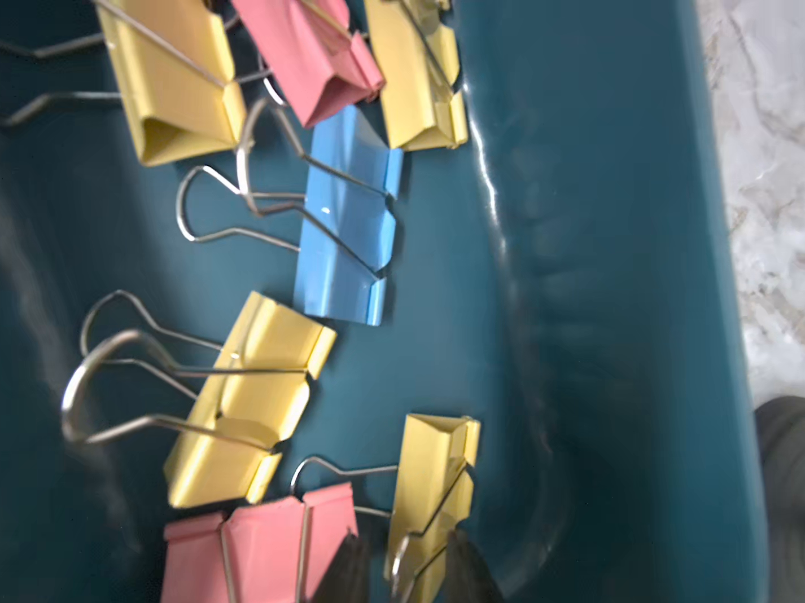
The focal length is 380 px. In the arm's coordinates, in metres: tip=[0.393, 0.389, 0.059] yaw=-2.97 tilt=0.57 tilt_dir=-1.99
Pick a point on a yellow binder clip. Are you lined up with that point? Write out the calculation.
Yellow binder clip: pixel (414, 43)
Where the gripper would land: (377, 498)
Offset right in the picture ≈ 0.002 m
Offset up in the picture ≈ 0.123 m
Picture right, in the arm's axes = (cos(yaw), sin(yaw)) = (cos(-2.97), sin(-2.97)) = (-0.985, -0.171)
Picture up, in the arm's axes = (-sin(yaw), cos(yaw)) = (0.171, -0.985)
Move = offset right × picture right + offset up × picture up = 0.002 × (-0.985, -0.171) + 0.123 × (0.171, -0.985) = (0.019, -0.121) m
New position = tip + move = (0.393, 0.389) + (0.019, -0.121) = (0.412, 0.268) m
Distance to move = √(0.019² + (-0.121)²) = 0.122 m
Lined up (within 0.02 m)? 0.122 ≥ 0.02, so no
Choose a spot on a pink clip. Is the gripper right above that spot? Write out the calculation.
Pink clip: pixel (320, 60)
Where the gripper would land: (377, 498)
Offset right in the picture ≈ -0.022 m
Offset up in the picture ≈ 0.112 m
Picture right, in the arm's axes = (cos(yaw), sin(yaw)) = (cos(-2.97), sin(-2.97)) = (-0.985, -0.171)
Picture up, in the arm's axes = (-sin(yaw), cos(yaw)) = (0.171, -0.985)
Move = offset right × picture right + offset up × picture up = -0.022 × (-0.985, -0.171) + 0.112 × (0.171, -0.985) = (0.041, -0.107) m
New position = tip + move = (0.393, 0.389) + (0.041, -0.107) = (0.434, 0.282) m
Distance to move = √(0.041² + (-0.107)²) = 0.115 m
Lined up (within 0.02 m)? 0.115 ≥ 0.02, so no
